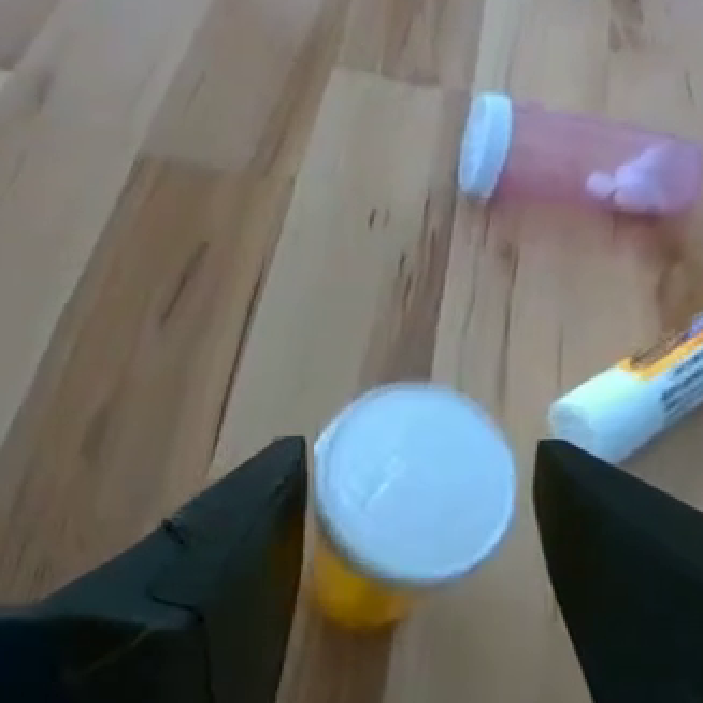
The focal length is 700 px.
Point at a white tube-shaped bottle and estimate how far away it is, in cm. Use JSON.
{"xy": [615, 411], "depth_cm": 14.9}
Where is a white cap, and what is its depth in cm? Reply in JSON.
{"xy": [415, 486], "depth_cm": 8.8}
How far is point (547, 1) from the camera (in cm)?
24.4
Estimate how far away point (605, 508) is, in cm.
8.1
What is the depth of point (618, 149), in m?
0.196
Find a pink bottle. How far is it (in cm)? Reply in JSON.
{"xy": [544, 155], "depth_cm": 19.1}
